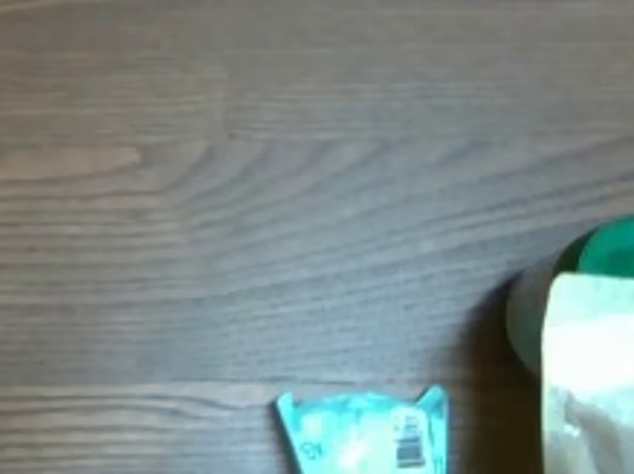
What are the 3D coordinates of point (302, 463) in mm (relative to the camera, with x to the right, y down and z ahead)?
(-9, 101, 439)

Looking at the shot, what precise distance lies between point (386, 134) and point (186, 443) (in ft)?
0.629

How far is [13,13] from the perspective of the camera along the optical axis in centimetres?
49.6

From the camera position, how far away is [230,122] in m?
0.501

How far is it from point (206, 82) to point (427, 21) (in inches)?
5.10

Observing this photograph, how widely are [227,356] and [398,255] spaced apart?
0.102 meters

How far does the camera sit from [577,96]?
54.0 cm

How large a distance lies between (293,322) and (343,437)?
62mm

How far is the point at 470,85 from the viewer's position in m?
0.531

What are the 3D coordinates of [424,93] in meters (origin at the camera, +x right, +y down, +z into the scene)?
(0.056, -0.079, 0.525)

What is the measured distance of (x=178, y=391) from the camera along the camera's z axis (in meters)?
0.460

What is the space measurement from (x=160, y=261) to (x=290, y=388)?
3.50 inches

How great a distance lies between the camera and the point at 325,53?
52.2 cm

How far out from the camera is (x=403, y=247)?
500mm

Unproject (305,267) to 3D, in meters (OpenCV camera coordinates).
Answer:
(-0.008, 0.015, 0.488)

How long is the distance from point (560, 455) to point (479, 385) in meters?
0.079

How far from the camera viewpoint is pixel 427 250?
19.74 inches

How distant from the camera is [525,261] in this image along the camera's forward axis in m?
0.509
